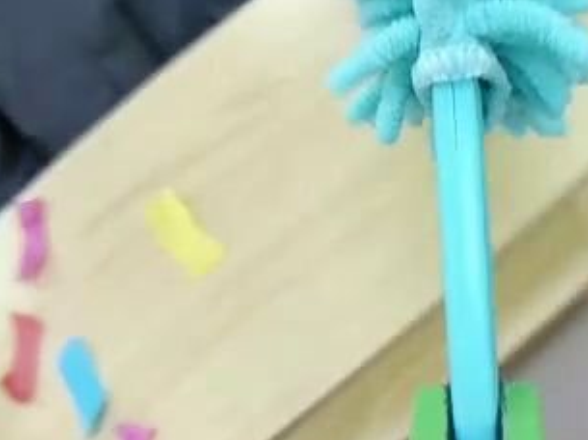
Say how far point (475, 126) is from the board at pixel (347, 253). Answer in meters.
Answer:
roughly 0.174 m
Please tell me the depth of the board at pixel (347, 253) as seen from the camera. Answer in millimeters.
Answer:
roughly 300 mm
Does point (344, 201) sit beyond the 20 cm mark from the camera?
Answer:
yes
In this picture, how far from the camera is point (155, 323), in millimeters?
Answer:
roughly 319 mm
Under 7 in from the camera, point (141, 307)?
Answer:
no
